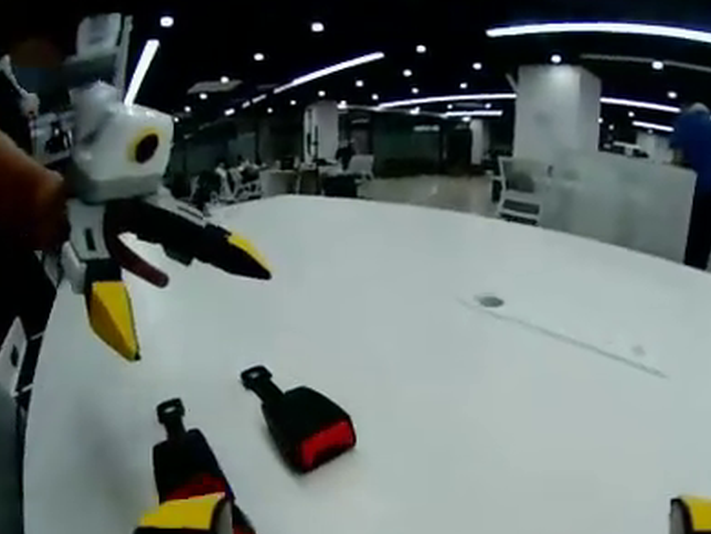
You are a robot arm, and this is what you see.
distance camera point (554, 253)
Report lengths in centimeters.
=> 74.3 centimeters
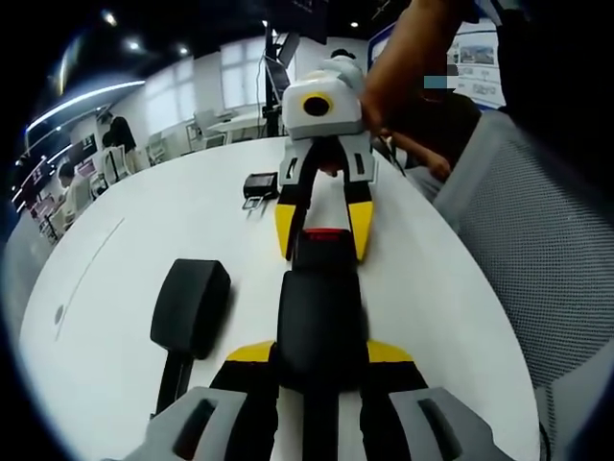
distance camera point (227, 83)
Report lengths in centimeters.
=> 278.4 centimeters
